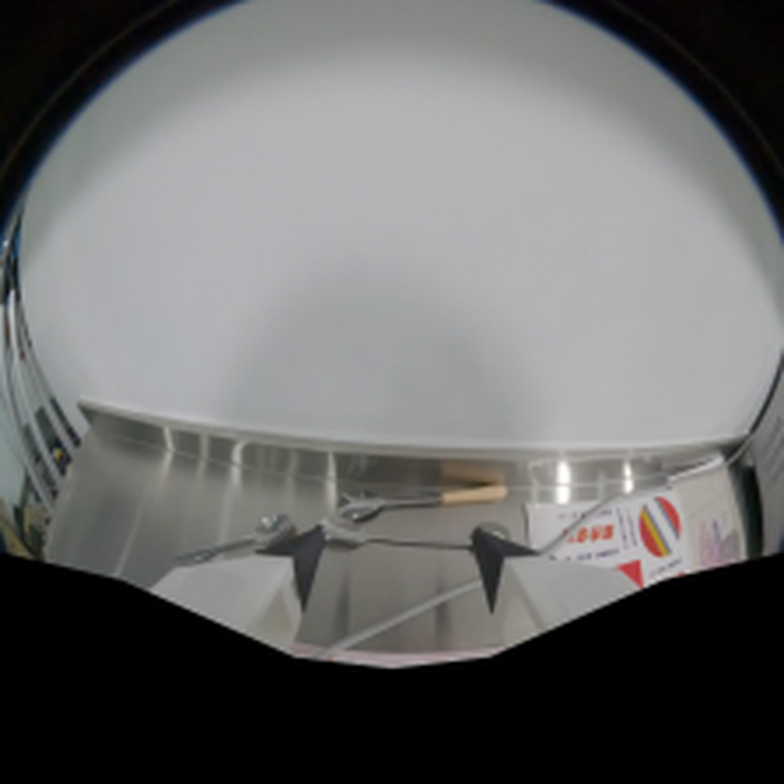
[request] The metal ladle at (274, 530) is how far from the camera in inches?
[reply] 8.6 in.
